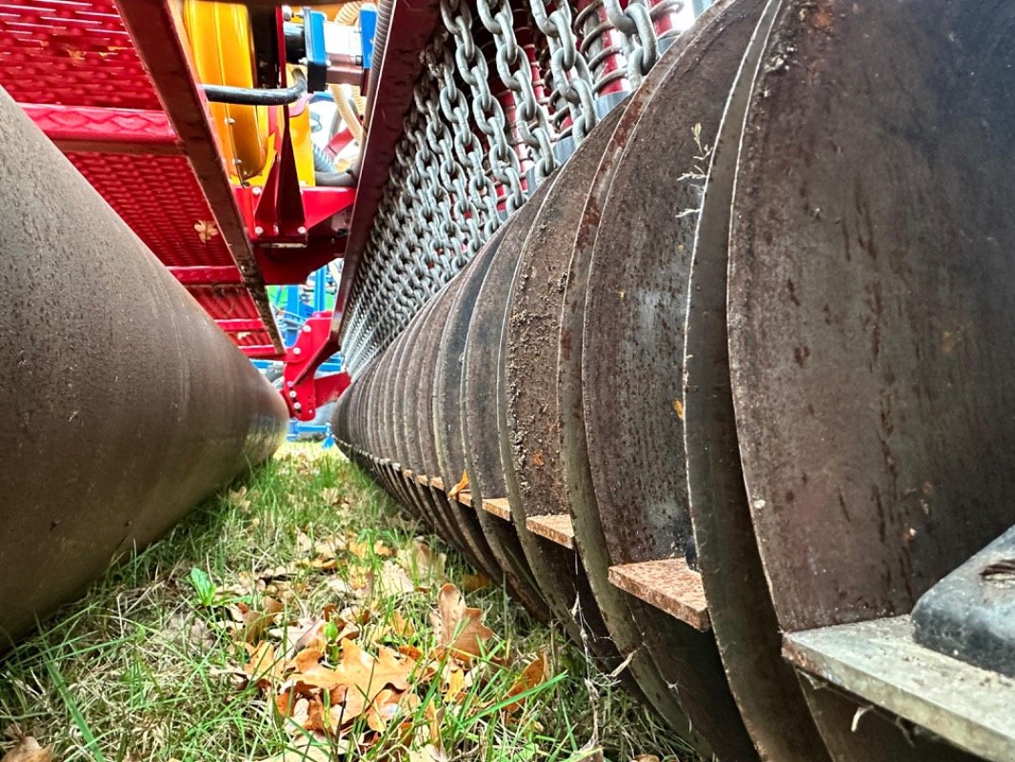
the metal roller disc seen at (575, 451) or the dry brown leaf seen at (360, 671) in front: the metal roller disc
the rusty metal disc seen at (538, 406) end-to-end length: 450mm
